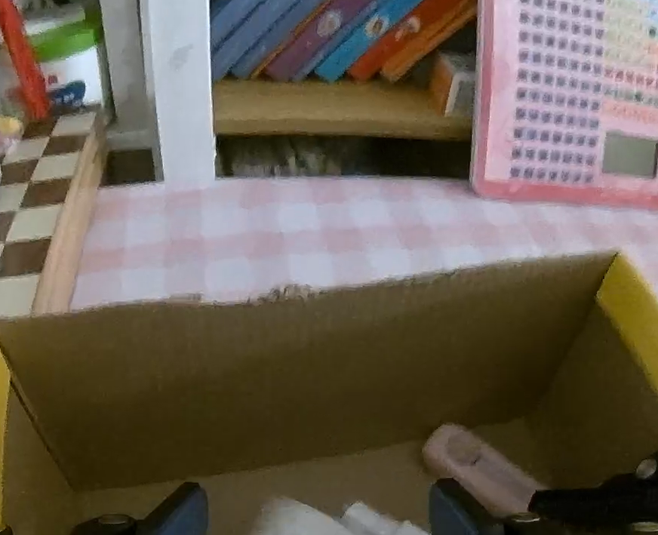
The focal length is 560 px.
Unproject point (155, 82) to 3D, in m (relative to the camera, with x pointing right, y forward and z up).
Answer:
(-0.117, 0.362, 0.130)

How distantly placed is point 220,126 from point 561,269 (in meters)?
0.30

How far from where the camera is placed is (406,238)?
38.8cm

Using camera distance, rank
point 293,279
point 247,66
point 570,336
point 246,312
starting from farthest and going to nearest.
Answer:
point 247,66 → point 293,279 → point 570,336 → point 246,312

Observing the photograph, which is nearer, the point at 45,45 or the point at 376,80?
the point at 45,45

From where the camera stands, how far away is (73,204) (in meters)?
0.33

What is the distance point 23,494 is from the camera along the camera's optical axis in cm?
15.3

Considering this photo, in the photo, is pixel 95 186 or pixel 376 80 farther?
pixel 376 80

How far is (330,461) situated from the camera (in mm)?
253

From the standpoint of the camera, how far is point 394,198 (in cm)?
42.3

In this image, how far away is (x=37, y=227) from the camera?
0.29 meters

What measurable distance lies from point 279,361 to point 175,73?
9.97 inches

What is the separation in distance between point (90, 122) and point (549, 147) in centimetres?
35.8

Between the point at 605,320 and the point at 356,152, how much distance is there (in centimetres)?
32.9

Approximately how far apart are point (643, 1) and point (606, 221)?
206mm

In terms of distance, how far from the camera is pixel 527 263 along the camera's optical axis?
193 millimetres

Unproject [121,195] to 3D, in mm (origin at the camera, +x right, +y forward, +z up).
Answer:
(-153, 400, 57)

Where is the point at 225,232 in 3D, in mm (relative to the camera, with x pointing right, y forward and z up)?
(-69, 376, 25)

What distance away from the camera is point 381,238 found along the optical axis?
15.18 inches

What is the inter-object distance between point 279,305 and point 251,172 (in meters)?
0.31

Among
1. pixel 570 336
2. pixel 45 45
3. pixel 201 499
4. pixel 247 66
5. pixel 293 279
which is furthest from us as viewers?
pixel 247 66

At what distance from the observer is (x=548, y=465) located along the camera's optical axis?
0.26 m

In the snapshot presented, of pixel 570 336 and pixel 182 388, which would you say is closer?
pixel 182 388
